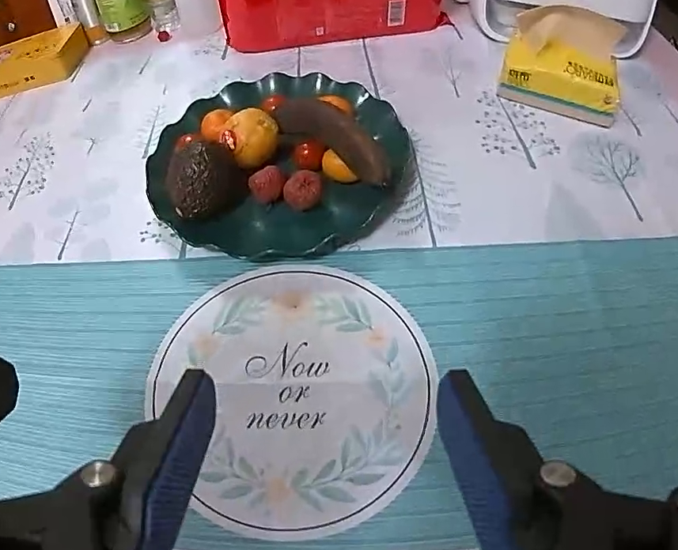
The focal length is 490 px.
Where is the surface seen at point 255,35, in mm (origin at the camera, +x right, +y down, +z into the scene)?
(-104, -298, 544)

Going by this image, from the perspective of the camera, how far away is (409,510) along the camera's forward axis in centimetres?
27.4

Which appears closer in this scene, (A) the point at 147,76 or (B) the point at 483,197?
(B) the point at 483,197

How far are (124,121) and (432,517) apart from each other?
51.2 cm

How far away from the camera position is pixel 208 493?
11.17 inches

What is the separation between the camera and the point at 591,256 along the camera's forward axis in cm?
37.2

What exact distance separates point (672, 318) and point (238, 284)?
14.21 inches

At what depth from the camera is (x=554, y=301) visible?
35.1cm

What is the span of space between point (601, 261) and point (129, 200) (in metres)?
0.435

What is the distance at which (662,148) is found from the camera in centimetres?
44.4

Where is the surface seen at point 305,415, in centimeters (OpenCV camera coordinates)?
(-2.2, 9.4, 31.3)

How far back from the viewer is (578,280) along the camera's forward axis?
0.360 meters

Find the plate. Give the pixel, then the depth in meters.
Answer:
(276, 239), 0.384 meters

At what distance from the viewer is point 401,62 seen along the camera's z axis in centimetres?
54.3

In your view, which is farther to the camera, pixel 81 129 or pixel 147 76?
pixel 147 76

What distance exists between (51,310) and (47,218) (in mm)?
117

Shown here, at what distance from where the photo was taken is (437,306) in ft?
1.166

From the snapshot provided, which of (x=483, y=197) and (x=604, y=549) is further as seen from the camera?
(x=483, y=197)
